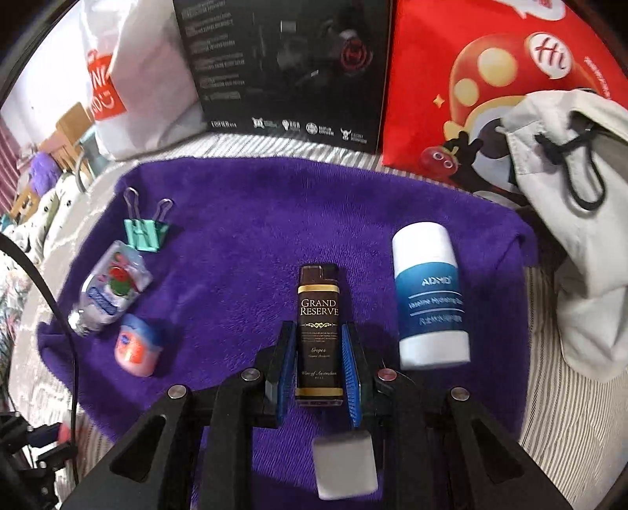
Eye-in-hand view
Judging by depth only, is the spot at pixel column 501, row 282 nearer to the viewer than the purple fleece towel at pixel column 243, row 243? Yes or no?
yes
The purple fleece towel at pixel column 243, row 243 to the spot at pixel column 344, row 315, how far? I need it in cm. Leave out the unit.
8.5
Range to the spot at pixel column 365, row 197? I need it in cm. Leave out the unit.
15.1
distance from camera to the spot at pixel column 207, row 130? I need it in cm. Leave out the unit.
25.2
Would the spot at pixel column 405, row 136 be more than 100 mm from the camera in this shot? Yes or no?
yes
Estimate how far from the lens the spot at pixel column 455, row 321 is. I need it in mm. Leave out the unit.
95
